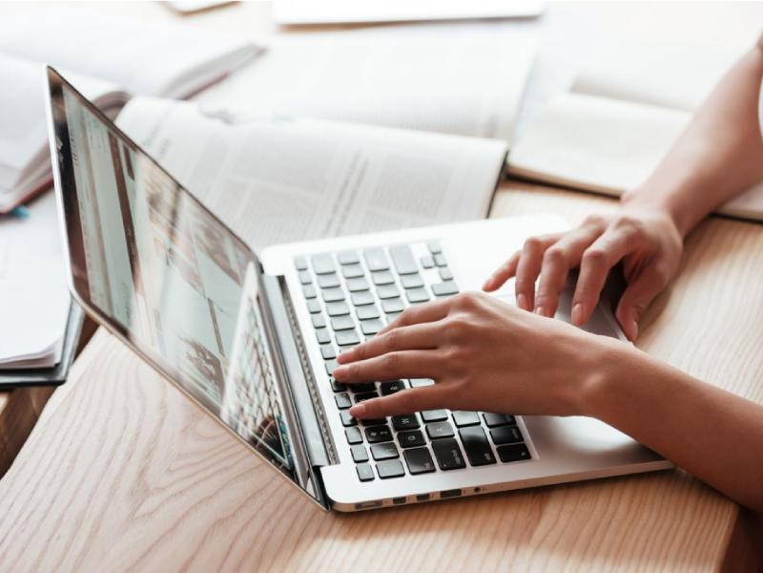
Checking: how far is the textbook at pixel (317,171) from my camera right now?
approximately 1.099 m
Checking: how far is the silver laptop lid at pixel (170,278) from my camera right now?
approximately 0.834 m
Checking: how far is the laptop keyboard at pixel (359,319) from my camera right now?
approximately 0.947 m
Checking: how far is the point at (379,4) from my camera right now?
approximately 1.398 m
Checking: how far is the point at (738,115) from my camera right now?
approximately 1.065 m
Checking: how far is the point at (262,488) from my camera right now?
approximately 0.827 m
